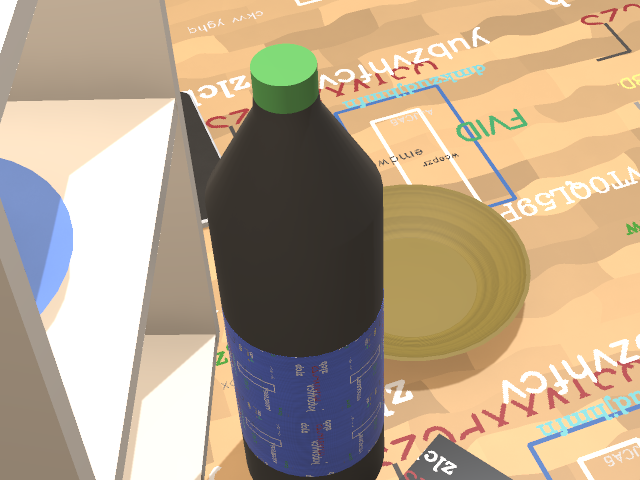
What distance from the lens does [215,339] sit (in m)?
0.803

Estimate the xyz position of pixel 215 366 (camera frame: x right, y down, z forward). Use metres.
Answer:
(-0.071, 0.086, 0.801)

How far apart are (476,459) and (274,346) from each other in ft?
0.587

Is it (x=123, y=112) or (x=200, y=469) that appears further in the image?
(x=200, y=469)

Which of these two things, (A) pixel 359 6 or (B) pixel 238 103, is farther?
(A) pixel 359 6

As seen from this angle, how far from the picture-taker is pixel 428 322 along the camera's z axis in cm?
81.5

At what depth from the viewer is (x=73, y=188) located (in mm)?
605

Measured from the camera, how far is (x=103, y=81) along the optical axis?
643 mm

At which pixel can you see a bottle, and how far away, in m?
[301,279], 0.565 m

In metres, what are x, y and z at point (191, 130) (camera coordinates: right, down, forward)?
(-0.104, -0.088, 0.954)

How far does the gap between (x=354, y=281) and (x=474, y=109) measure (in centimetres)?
42.2

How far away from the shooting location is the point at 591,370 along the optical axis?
2.579 ft

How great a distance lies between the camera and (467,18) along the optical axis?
105.3 centimetres

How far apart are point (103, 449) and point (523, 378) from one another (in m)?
0.365

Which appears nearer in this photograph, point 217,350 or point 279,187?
point 279,187

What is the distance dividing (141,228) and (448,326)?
0.295 m

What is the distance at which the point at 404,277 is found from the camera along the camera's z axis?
84.3 centimetres

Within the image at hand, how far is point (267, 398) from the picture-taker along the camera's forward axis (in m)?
0.645
